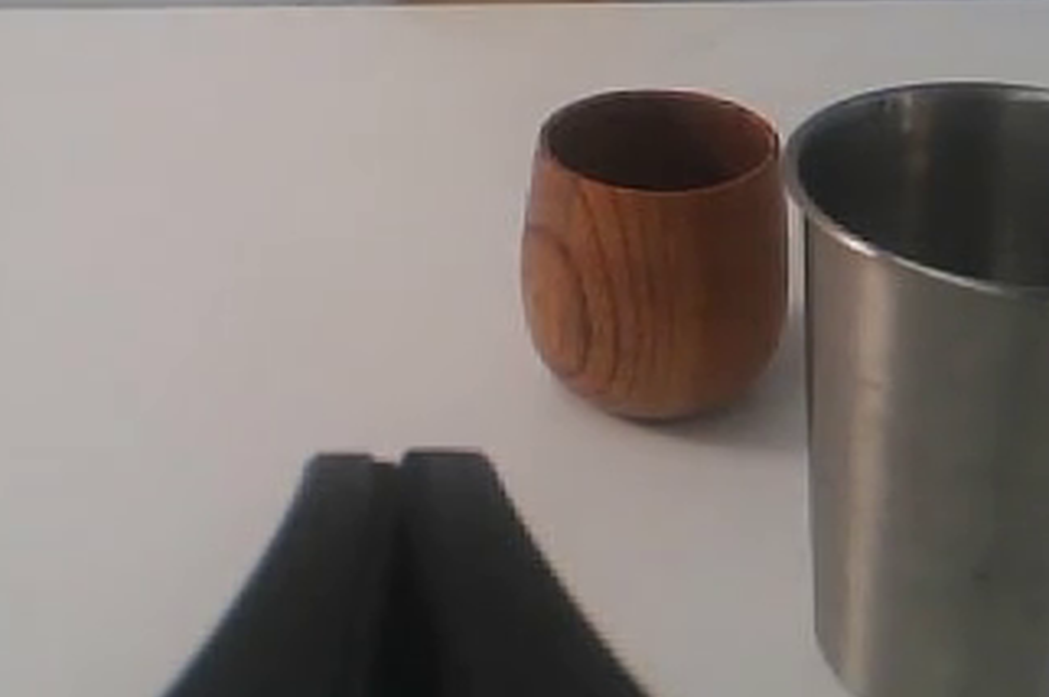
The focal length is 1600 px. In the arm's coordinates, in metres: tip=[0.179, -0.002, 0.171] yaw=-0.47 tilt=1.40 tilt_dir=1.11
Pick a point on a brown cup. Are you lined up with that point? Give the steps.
Brown cup: pixel (653, 252)
Where the gripper would land, going straight down: below the image
Gap right in the image ≈ 0.066 m
Gap up in the image ≈ 0.247 m
Image right, in the arm's axes = (cos(yaw), sin(yaw)) = (cos(-0.47), sin(-0.47)) = (0.892, -0.453)
Image up, in the arm's axes = (-sin(yaw), cos(yaw)) = (0.453, 0.892)
Move = gap right × image right + gap up × image up = 0.066 × (0.892, -0.453) + 0.247 × (0.453, 0.892) = (0.171, 0.190) m
Goal = tip + move = (0.179, -0.002) + (0.171, 0.190) = (0.350, 0.188) m
Distance to move = √(0.171² + 0.190²) = 0.256 m
Lined up (within 0.02 m)? 0.256 ≥ 0.02, so no
